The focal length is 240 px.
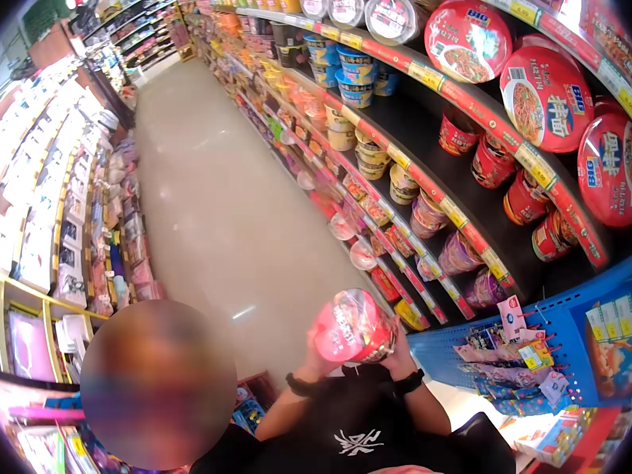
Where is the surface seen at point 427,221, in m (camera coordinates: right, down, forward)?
(0.344, -0.047, 0.689)

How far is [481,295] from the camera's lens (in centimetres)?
56.0

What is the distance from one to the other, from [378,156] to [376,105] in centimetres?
20.8

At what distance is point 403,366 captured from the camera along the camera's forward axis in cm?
43.0

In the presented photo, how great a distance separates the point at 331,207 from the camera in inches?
56.06

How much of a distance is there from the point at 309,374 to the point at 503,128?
22.71 inches

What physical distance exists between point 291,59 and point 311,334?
0.982 meters

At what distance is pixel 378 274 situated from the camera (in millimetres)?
1328

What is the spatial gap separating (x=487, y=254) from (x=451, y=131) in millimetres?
338

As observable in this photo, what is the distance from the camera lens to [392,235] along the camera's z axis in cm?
100.5

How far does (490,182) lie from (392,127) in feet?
1.488

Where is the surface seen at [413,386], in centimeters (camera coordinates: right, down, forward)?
(20.5, 31.8, 41.2)

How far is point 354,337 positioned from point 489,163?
520mm

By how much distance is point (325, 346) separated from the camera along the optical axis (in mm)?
389

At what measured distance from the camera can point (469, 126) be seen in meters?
0.510

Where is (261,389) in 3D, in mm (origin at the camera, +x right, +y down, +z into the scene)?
(-290, 821, 1095)

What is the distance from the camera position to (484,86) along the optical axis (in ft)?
0.965

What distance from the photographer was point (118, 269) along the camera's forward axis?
128.7 cm
